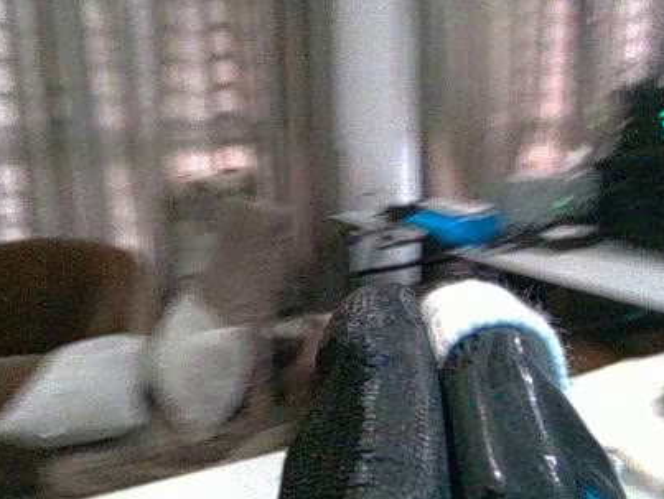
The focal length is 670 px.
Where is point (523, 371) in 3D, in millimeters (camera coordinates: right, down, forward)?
(21, 14, 74)

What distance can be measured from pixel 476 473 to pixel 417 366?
1.5cm

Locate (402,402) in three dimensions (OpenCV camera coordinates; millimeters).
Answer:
(7, 16, 68)

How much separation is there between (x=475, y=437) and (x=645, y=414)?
0.740 meters

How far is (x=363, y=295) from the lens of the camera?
0.091 m

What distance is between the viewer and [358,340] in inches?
3.11

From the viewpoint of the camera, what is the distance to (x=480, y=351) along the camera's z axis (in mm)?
78

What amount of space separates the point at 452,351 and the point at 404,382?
0.012 metres

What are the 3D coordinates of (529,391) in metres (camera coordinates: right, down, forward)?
(0.021, 0.015, 0.071)

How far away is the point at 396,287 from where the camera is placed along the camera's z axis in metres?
0.094

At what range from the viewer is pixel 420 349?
79 mm

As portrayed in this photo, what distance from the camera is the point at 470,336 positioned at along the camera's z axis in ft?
0.268

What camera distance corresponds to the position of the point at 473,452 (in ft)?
0.211

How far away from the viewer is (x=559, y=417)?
0.068 m

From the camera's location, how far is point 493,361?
76mm

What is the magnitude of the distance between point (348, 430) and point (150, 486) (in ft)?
2.220

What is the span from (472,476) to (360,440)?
0.44 inches
